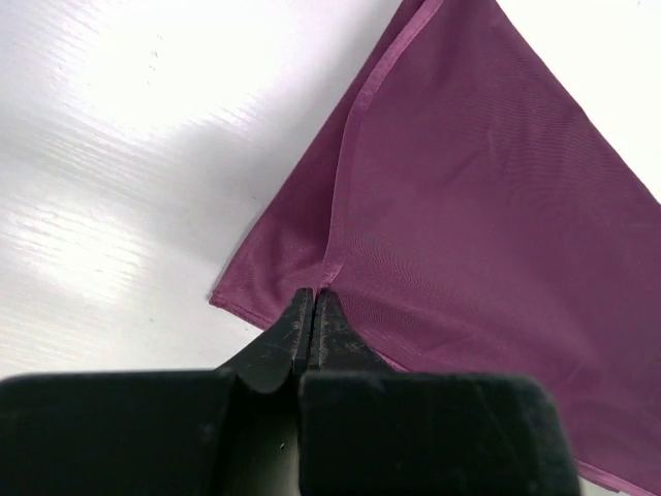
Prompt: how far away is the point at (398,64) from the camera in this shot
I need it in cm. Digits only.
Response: 23.0

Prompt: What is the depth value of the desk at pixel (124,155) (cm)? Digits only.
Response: 20.5

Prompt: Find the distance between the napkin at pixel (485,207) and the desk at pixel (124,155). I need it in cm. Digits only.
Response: 21.9

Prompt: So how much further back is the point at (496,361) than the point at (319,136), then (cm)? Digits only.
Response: 7.3

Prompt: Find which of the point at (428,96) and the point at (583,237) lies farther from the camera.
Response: point at (583,237)

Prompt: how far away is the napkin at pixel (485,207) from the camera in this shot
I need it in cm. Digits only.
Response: 26.9

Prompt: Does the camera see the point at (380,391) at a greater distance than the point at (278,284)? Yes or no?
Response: No.

